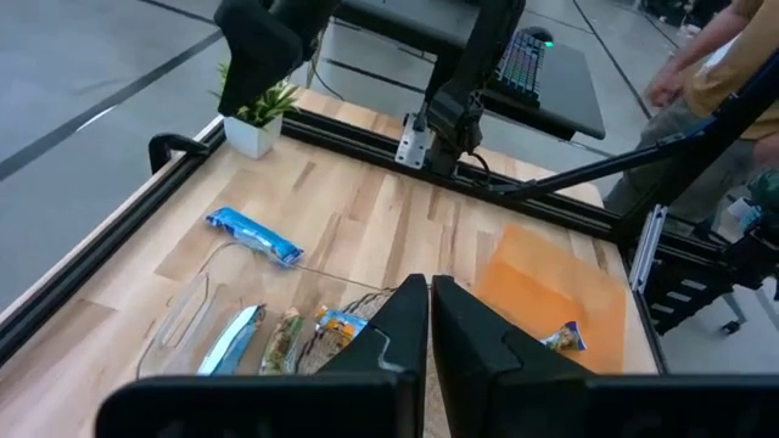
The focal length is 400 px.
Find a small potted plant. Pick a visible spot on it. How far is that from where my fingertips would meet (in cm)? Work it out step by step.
Where the fingertips would meet: at (429, 291), depth: about 11.0 cm
Small potted plant: at (252, 127), depth: about 58.6 cm
Forward = object depth - fingertip depth = 58.6 - 11.0 = 47.6 cm
Right of the fingertips: about -21.9 cm
Down from the fingertips: about -16.2 cm
Distance = sqrt(forward^2 + right^2 + down^2) = sqrt(47.6^2 + (-21.9)^2 + (-16.2)^2) = 54.8 cm
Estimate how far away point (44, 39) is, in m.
2.110
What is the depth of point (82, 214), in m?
1.432
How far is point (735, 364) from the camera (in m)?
1.724
